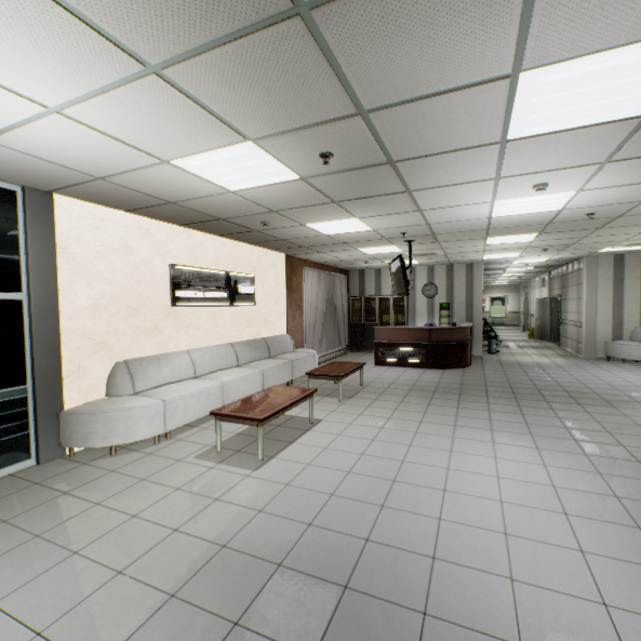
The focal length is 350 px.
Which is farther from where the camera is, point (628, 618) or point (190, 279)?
point (190, 279)

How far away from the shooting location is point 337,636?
6.35ft

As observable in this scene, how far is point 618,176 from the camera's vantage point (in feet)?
13.2

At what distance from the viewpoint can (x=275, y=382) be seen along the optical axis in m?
7.33

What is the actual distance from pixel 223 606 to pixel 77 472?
9.19ft

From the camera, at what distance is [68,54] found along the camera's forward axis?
195 cm

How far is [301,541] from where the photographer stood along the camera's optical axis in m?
2.73

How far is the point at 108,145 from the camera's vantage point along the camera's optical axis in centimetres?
303

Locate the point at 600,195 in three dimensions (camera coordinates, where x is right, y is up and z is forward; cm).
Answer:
(379, 170, 471)

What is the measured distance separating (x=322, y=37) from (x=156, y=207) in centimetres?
382

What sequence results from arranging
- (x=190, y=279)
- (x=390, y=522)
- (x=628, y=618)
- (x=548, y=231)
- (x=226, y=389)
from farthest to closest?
(x=548, y=231) → (x=190, y=279) → (x=226, y=389) → (x=390, y=522) → (x=628, y=618)

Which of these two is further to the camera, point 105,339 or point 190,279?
point 190,279

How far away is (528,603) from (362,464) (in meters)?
2.06

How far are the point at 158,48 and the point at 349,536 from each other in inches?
139

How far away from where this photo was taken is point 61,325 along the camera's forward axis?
14.3 feet

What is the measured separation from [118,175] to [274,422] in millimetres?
3949

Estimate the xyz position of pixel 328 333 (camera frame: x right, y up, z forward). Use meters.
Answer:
(0.26, -0.46, 12.02)

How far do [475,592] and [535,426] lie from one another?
12.2ft

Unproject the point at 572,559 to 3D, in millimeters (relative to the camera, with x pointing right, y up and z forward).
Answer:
(1811, -1720, 2494)

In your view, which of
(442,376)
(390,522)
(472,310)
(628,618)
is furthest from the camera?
(472,310)

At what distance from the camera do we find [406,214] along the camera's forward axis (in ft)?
18.2

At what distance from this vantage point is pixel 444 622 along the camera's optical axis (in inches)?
79.3

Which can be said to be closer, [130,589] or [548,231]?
[130,589]
